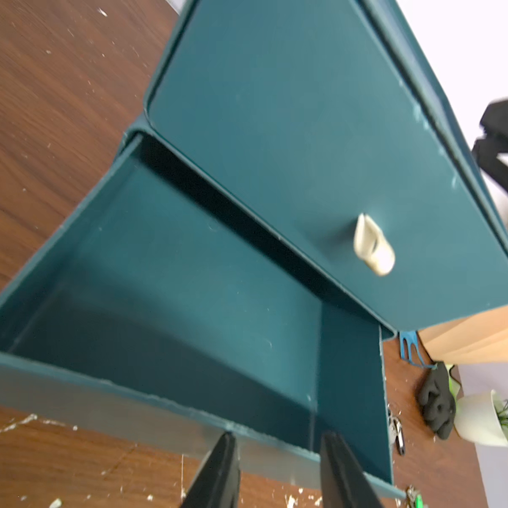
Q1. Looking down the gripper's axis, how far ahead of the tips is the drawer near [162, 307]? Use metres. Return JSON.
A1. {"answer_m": 0.063}

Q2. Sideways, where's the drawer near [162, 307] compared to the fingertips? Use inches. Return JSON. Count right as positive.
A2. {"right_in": -2.4}

